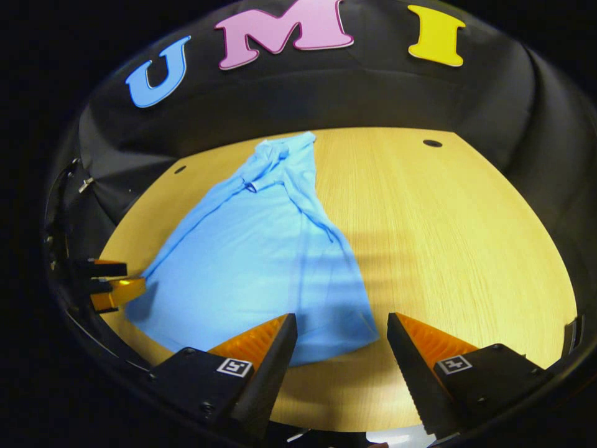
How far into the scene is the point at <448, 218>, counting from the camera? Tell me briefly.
Estimated at 0.225m.
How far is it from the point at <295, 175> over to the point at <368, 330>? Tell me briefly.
It's about 0.321m.
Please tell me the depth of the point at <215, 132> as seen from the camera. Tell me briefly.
The point at <215, 132> sits about 0.591m away.
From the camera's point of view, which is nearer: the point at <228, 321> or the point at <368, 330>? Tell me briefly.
The point at <368, 330> sits closer.
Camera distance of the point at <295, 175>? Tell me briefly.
Around 0.377m.
